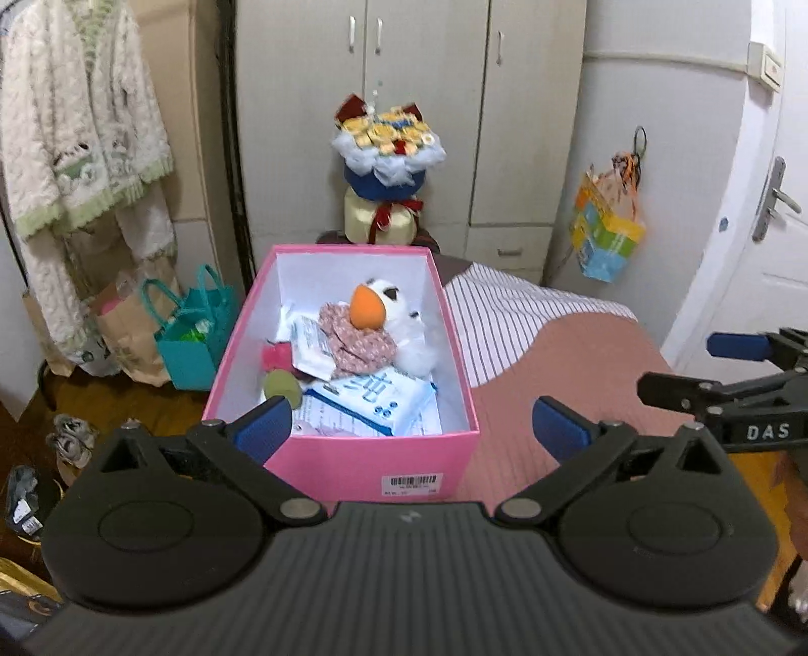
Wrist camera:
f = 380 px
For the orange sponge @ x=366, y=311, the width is four centimetres.
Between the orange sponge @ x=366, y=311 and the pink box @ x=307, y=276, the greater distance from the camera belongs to the pink box.
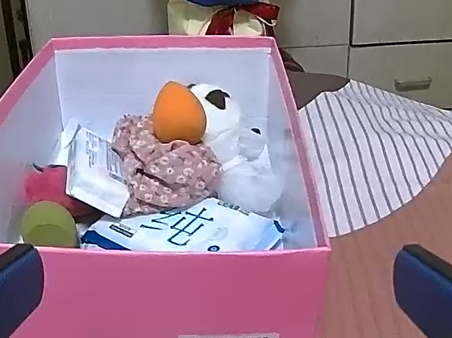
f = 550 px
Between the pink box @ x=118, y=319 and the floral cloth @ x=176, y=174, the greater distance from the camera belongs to the floral cloth.
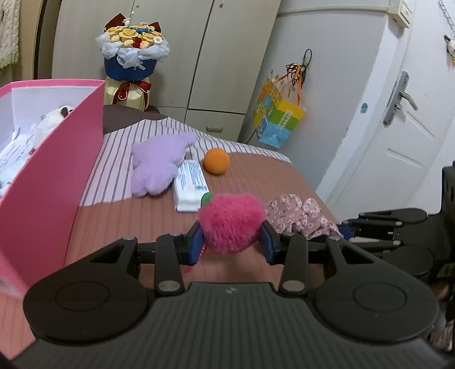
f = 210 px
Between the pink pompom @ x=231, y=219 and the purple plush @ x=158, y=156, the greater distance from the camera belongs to the purple plush.
